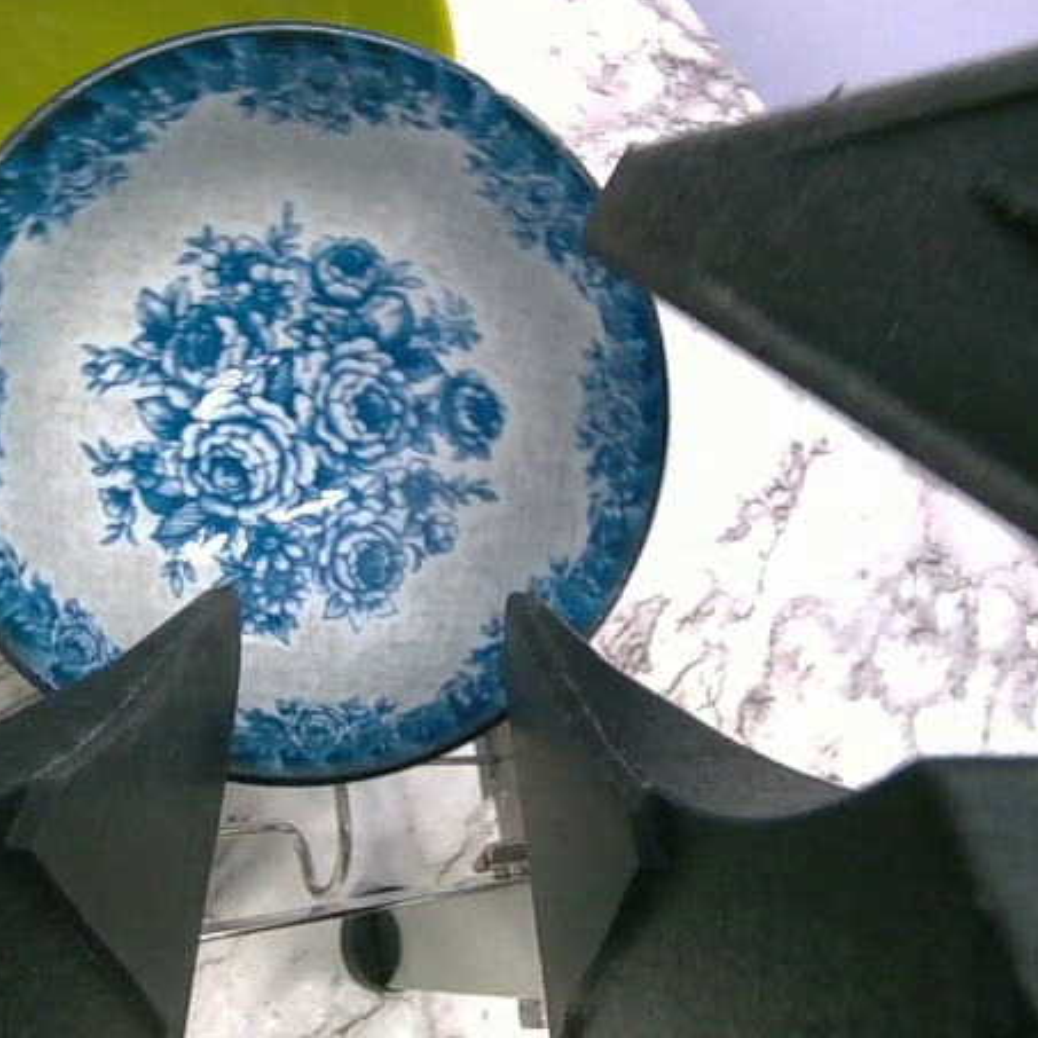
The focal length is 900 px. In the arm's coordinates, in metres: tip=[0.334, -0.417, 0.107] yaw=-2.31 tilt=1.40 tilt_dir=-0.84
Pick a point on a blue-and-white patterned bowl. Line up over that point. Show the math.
Blue-and-white patterned bowl: pixel (269, 328)
Spot straight below the gripper: (370, 612)
Error right in the image ≈ -0.023 m
Error up in the image ≈ 0.047 m
Image right, in the arm's axes = (cos(yaw), sin(yaw)) = (cos(-2.31), sin(-2.31)) = (-0.674, -0.739)
Image up, in the arm's axes = (-sin(yaw), cos(yaw)) = (0.739, -0.674)
Move = error right × image right + error up × image up = -0.023 × (-0.674, -0.739) + 0.047 × (0.739, -0.674) = (0.050, -0.015) m
Target = tip + move = (0.334, -0.417) + (0.050, -0.015) = (0.384, -0.432) m
Length of the move = √(0.050² + (-0.015)²) = 0.052 m
Already lined up (within 0.02 m)? 0.052 ≥ 0.02, so no
